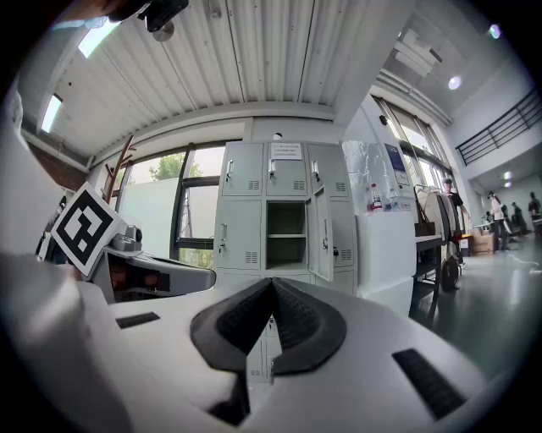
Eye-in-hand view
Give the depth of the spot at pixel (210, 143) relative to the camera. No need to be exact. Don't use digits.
six feet
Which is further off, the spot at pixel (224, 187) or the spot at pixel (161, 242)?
the spot at pixel (161, 242)
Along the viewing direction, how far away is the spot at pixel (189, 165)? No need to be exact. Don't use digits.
five feet
